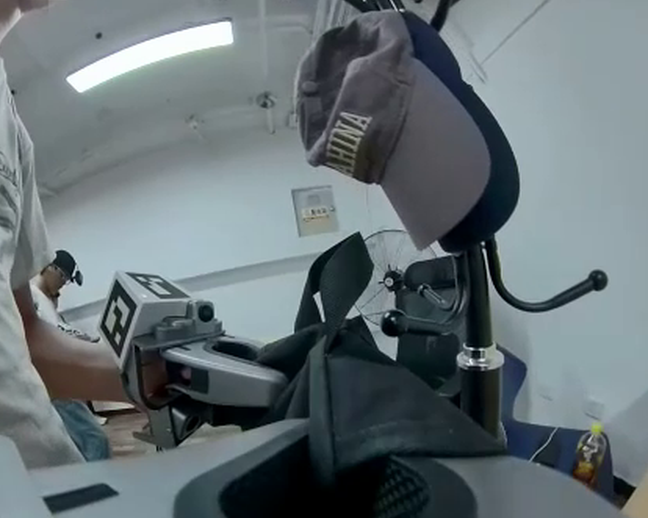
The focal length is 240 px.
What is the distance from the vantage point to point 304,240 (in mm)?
2745

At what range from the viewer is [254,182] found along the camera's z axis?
2739mm

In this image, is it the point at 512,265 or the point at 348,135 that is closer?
the point at 348,135

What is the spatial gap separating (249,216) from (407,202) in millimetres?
2682

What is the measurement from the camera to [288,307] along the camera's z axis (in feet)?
8.651

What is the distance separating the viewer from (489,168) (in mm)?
149

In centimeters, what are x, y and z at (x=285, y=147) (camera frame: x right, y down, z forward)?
(-47.0, -137.5, 286.0)

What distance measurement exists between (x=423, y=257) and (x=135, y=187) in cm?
325.8

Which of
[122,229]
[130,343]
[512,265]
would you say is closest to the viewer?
[130,343]

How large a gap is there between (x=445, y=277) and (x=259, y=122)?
276.3cm

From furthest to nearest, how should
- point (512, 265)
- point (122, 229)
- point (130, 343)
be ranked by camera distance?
point (122, 229) > point (512, 265) > point (130, 343)

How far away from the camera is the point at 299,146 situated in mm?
2892

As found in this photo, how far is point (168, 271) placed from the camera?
8.037 feet

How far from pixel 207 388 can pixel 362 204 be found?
292.6 cm

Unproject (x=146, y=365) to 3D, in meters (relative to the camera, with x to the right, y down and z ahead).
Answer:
(-0.141, 0.077, 0.149)

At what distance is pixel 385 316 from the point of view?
0.554 feet

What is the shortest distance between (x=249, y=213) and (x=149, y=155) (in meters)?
1.547

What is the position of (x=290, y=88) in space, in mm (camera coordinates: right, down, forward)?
(-362, -1825, 2323)

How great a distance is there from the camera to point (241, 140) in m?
2.780

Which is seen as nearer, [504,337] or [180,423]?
[180,423]

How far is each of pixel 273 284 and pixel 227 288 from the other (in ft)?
1.700

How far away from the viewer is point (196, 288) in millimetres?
2505

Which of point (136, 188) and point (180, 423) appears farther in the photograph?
point (136, 188)
